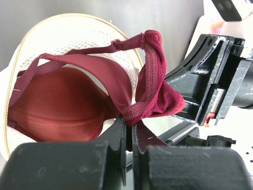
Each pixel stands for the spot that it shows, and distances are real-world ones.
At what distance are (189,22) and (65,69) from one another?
53.3cm

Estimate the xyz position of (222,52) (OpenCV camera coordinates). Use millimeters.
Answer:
(93, -42, 152)

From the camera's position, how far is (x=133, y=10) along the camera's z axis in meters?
0.370

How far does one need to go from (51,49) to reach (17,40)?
11.0cm

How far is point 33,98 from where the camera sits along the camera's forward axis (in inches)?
6.80

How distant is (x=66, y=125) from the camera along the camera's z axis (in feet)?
0.586

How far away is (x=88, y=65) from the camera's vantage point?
0.482ft

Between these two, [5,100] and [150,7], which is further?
[150,7]

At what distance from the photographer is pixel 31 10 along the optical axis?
22.8 centimetres

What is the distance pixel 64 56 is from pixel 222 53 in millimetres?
158

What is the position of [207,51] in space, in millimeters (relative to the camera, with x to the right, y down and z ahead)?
(81, -45, 156)

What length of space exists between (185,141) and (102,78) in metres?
0.482

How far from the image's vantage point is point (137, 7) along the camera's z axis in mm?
381

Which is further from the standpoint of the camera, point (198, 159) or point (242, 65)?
point (242, 65)

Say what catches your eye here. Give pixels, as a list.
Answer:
- dark red bra (67, 102)

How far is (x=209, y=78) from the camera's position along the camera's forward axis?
0.536 ft

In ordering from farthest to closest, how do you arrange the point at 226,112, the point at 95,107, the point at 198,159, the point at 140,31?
1. the point at 140,31
2. the point at 95,107
3. the point at 226,112
4. the point at 198,159

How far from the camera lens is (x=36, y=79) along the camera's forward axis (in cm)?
17.7
